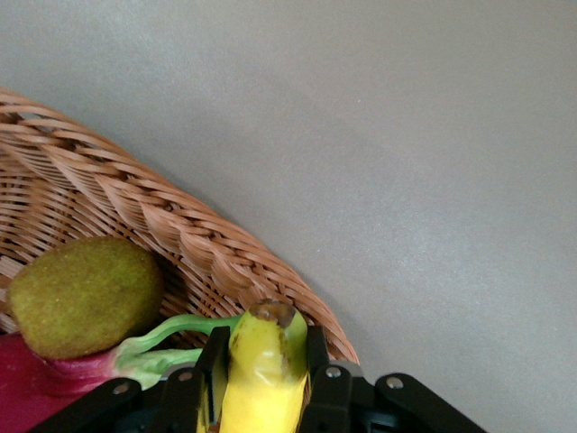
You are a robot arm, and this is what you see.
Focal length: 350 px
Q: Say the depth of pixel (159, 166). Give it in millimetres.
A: about 217 mm
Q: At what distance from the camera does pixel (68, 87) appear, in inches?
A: about 8.4 in
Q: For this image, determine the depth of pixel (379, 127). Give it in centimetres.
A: about 21.9 cm
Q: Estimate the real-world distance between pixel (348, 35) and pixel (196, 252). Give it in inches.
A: about 6.3 in
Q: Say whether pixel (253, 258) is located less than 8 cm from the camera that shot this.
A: no
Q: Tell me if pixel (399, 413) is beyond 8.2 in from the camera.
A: no
